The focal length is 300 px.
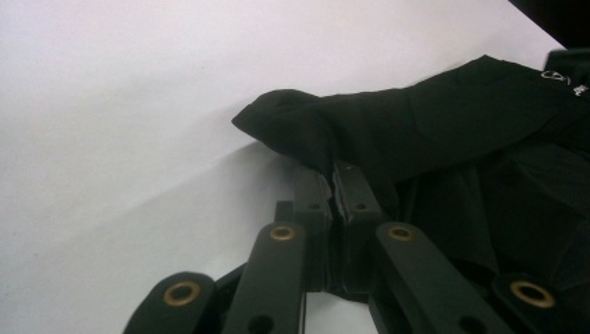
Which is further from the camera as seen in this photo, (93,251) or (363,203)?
(93,251)

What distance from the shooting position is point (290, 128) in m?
0.12

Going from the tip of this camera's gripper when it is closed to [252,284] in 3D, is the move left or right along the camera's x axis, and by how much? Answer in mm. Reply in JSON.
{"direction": "left", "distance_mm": 18}

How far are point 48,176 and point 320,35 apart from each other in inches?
7.51

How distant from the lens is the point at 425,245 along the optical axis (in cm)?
6.6

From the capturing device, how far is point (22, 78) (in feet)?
0.42

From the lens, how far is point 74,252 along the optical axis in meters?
0.10

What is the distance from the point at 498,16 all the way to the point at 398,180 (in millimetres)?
372

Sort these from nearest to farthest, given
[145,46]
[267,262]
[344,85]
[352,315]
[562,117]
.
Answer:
[267,262] → [352,315] → [145,46] → [344,85] → [562,117]

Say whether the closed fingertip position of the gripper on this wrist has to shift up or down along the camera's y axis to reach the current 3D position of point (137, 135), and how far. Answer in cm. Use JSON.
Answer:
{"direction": "up", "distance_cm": 2.1}

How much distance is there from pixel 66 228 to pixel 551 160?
30.4 cm

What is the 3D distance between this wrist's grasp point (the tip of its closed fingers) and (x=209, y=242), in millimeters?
52

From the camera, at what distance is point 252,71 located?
0.18 metres

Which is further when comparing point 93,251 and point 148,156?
point 148,156

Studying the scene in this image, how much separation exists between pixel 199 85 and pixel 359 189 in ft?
0.37

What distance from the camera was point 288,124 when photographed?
124mm

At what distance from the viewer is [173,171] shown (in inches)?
5.22

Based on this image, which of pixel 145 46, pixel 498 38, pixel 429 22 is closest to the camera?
pixel 145 46

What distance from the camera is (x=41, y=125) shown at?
0.12 meters

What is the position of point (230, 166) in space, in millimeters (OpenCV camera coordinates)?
(-30, 0, 144)

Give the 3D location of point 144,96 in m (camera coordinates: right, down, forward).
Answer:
(-0.073, -0.034, 0.146)

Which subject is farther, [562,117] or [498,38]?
[498,38]

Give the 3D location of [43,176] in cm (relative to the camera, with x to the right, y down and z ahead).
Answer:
(-9.5, 0.4, 11.3)

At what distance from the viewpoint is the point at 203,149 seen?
143 millimetres

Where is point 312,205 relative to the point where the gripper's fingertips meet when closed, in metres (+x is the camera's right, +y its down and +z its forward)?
(-0.006, 0.004, -0.029)

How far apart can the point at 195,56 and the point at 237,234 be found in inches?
4.19

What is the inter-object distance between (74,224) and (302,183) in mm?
85
